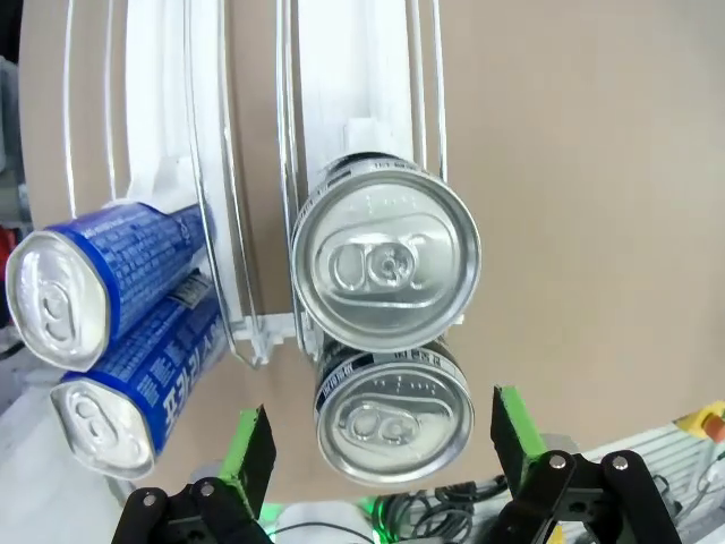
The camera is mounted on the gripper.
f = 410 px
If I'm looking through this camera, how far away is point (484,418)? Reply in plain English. Estimated at 316 millimeters.
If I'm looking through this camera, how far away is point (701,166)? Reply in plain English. Estimated at 258 millimeters.
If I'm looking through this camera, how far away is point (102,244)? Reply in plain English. Estimated at 122 millimeters.
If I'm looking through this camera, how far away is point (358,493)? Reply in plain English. Estimated at 331 millimeters.
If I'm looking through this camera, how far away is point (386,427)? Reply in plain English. Estimated at 131 millimeters.
